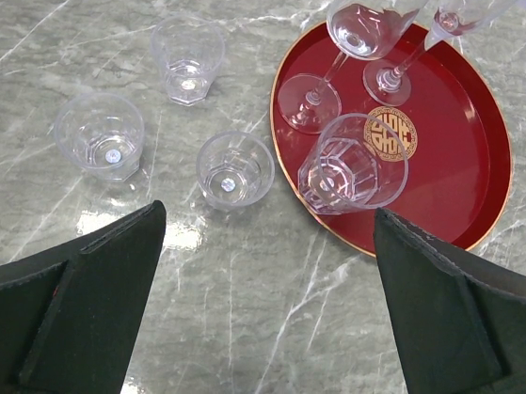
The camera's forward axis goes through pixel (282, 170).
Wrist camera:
Locate the short tumbler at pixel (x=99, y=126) in 3D relative to the camera. Output x, y, z in inches, where the axes are x forward, y left, z up.
[13.7, 6.9, 1.7]

